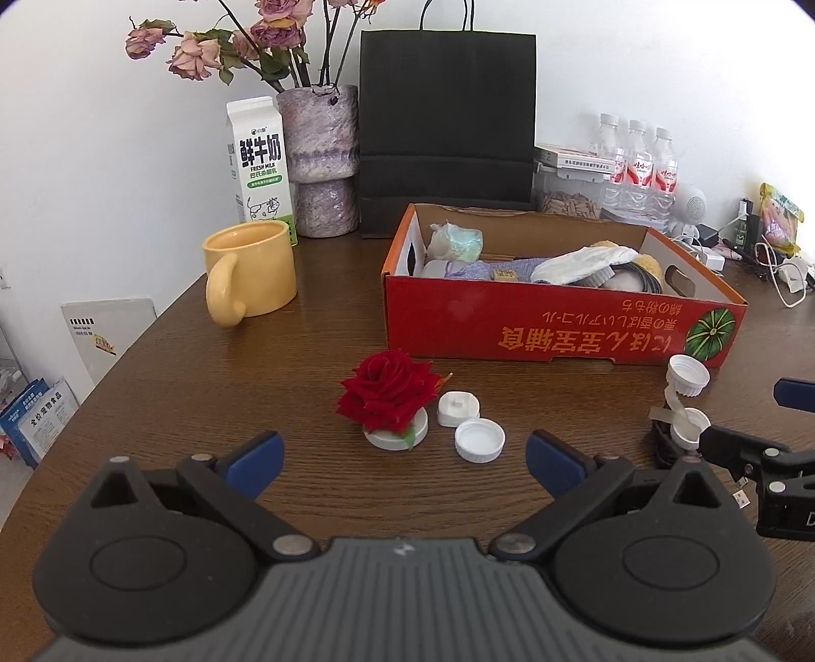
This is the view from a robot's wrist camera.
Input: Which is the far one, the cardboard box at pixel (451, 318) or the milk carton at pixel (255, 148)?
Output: milk carton
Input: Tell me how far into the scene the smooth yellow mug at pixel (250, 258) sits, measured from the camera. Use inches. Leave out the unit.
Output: 13.2
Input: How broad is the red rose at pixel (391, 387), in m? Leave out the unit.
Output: 0.045
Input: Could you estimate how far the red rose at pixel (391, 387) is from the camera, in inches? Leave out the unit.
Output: 8.4
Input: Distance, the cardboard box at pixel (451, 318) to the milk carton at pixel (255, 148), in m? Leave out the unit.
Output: 0.384
